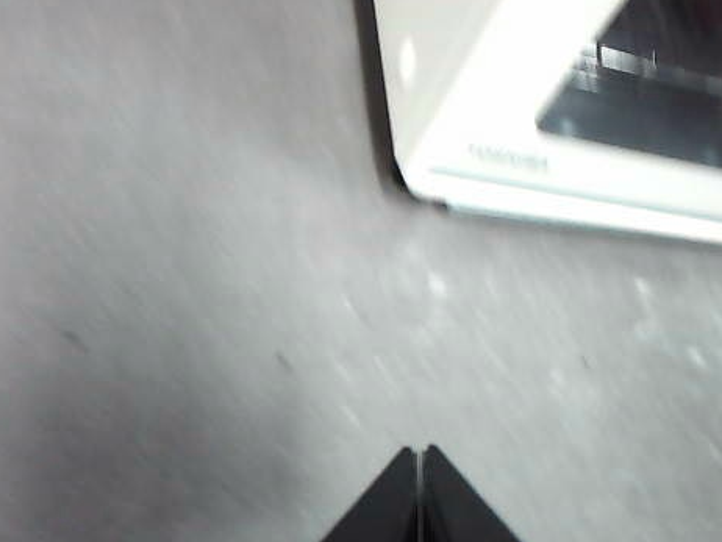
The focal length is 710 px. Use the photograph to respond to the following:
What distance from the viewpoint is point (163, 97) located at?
13.20 inches

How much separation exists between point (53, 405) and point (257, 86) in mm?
183

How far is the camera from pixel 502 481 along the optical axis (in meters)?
0.286

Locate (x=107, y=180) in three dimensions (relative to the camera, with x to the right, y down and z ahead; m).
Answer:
(-0.103, -0.037, 0.303)

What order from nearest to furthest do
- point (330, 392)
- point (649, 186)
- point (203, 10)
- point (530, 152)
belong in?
point (330, 392), point (530, 152), point (649, 186), point (203, 10)

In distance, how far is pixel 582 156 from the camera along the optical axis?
1.023 feet

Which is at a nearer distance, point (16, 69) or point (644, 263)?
point (16, 69)

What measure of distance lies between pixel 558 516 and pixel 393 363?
0.093 metres

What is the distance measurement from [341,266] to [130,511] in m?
0.132

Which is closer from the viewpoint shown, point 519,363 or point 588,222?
point 519,363

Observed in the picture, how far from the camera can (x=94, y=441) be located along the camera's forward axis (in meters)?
0.247

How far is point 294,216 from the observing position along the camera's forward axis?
12.78 inches

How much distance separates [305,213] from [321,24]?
13.2cm

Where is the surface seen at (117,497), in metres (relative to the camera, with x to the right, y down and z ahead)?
(-0.079, 0.075, 0.239)

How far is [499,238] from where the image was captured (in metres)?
0.358

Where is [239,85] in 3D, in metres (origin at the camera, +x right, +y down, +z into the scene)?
(-0.058, -0.090, 0.355)

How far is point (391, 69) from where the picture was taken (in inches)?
13.26

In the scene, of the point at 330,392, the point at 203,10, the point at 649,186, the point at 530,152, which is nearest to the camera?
the point at 330,392

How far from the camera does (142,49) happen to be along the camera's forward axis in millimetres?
347

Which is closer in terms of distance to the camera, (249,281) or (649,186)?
(249,281)

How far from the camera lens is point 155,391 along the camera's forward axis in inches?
10.31

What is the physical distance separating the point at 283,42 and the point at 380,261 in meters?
0.137

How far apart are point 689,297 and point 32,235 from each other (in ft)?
1.061
